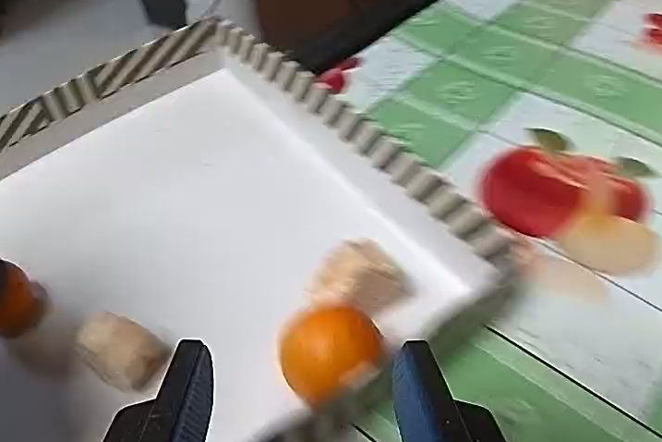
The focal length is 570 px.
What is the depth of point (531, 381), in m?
0.179
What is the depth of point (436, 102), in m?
0.302
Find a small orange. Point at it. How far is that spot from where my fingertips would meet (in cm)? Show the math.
Where the fingertips would meet: pixel (298, 372), depth ≈ 12.9 cm
Small orange: pixel (332, 343), depth ≈ 16.5 cm
Ahead = object depth − fingertip depth = 16.5 − 12.9 = 3.6 cm
Right of the fingertips ≈ 1.1 cm
Down from the fingertips ≈ 0.1 cm
Straight-line distance = √(ahead² + right² + down²) = √(3.6² + 1.1² + 0.1²) = 3.8 cm
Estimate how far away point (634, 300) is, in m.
0.190
